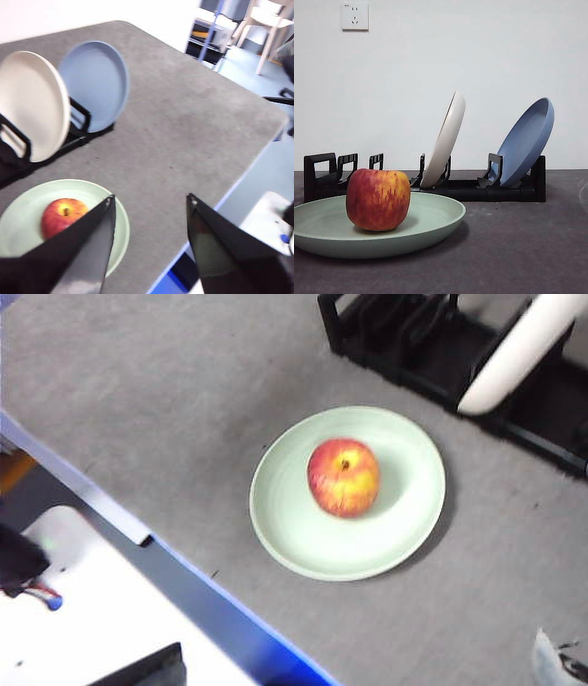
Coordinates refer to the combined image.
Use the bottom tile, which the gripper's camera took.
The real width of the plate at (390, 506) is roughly 19.8 cm.
